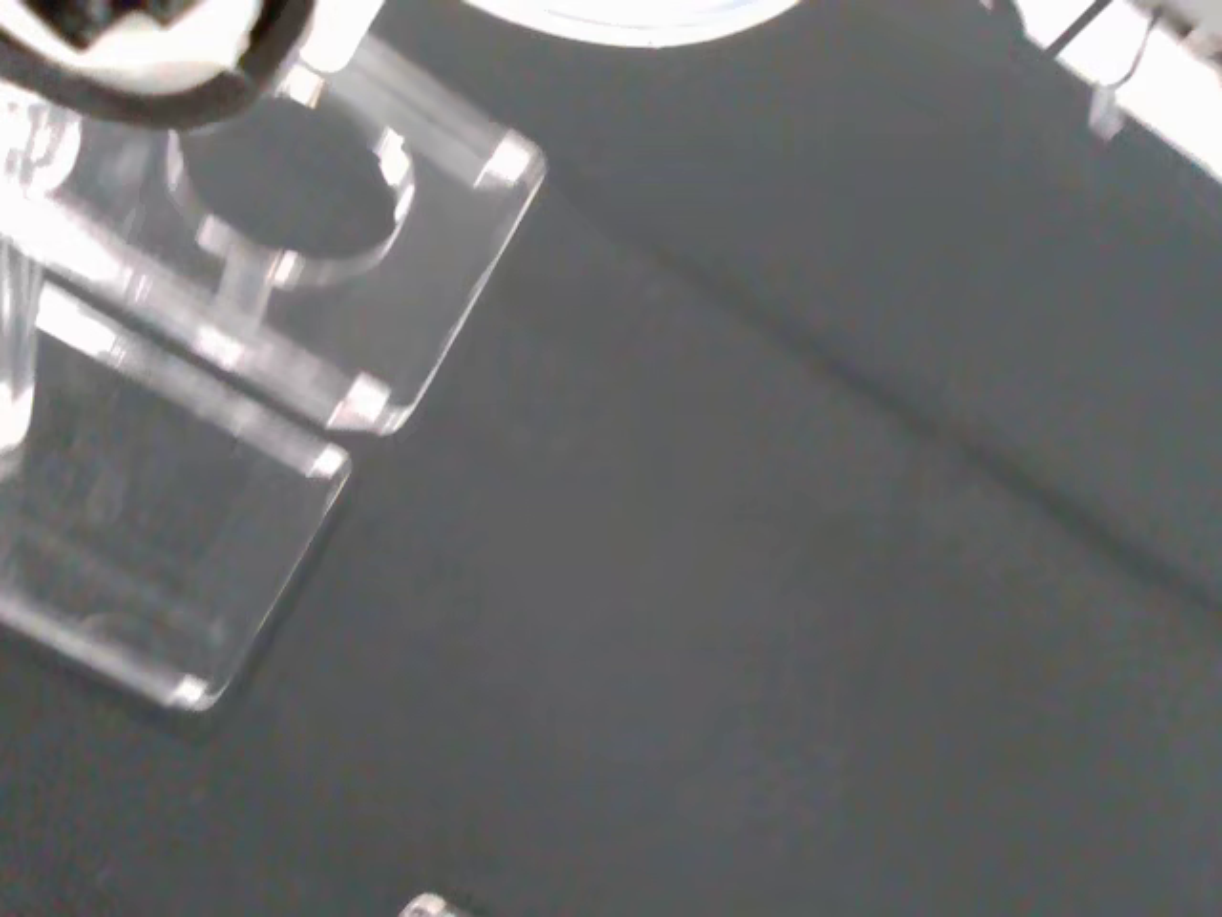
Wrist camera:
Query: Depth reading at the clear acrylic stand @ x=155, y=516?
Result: 15.3 inches
